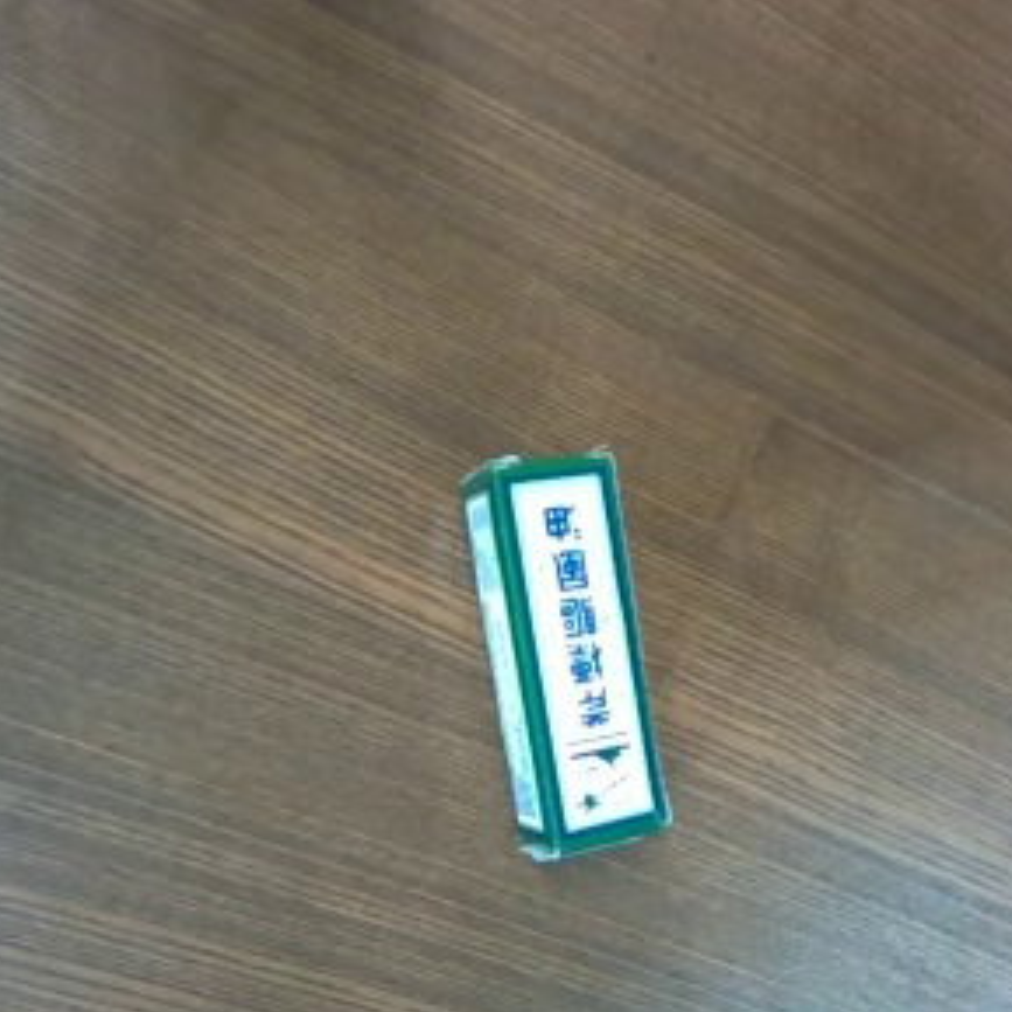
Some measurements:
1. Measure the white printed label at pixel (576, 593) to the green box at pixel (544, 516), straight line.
2.0 cm
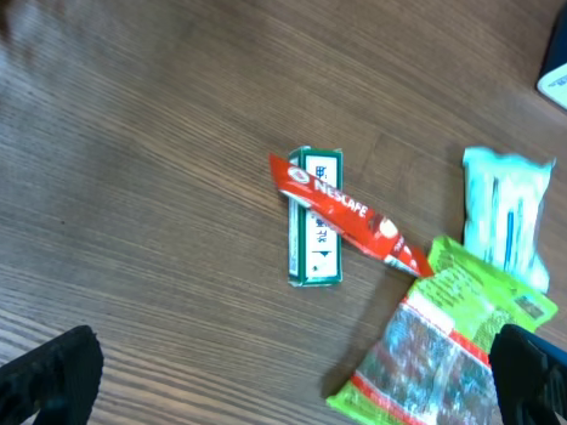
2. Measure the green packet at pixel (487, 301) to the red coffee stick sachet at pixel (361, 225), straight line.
13.4 cm
